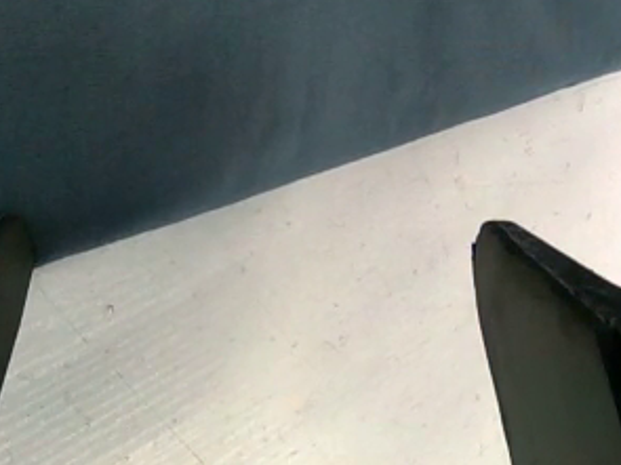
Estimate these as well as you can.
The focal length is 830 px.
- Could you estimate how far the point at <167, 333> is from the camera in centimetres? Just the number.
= 18.5
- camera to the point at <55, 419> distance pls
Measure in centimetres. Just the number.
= 17.2
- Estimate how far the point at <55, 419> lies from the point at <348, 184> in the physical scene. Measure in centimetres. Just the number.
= 8.9
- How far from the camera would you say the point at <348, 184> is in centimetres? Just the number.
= 21.0
